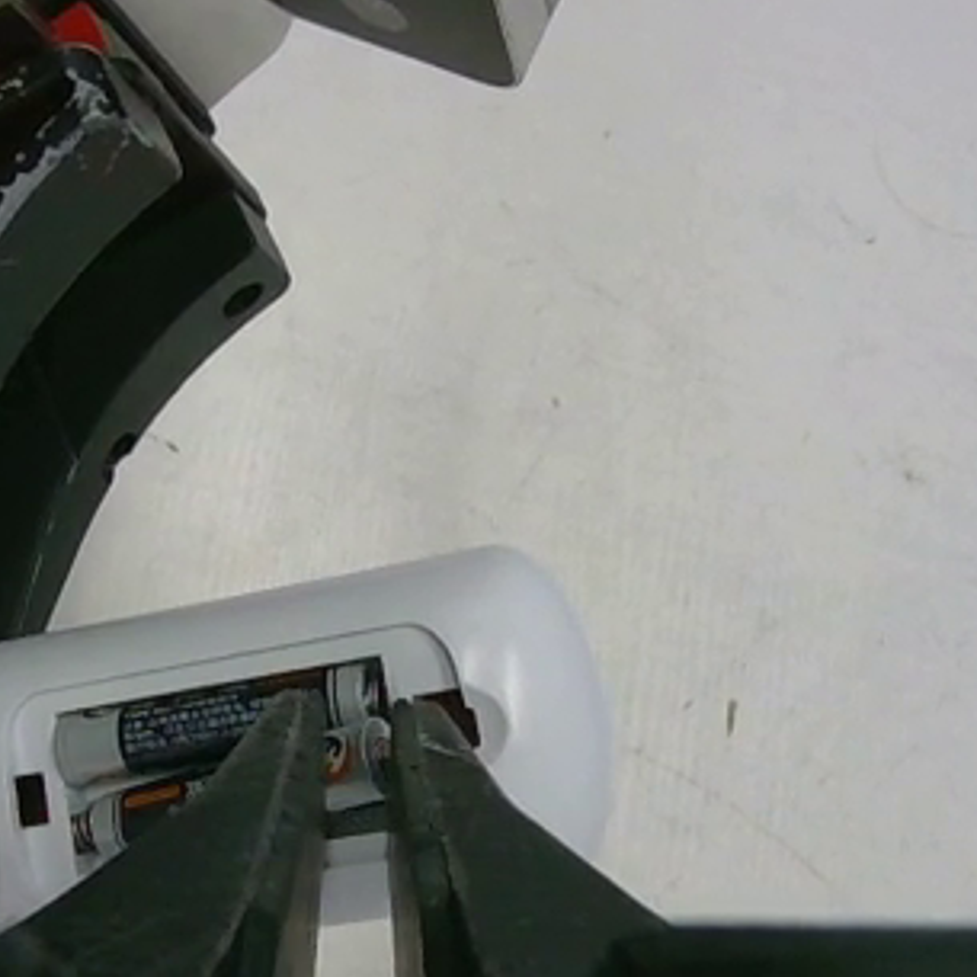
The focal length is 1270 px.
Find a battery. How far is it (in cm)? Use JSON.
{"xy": [174, 731], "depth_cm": 16.0}
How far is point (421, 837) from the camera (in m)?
0.102
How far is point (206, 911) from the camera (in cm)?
8.4
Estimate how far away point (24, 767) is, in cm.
16.5
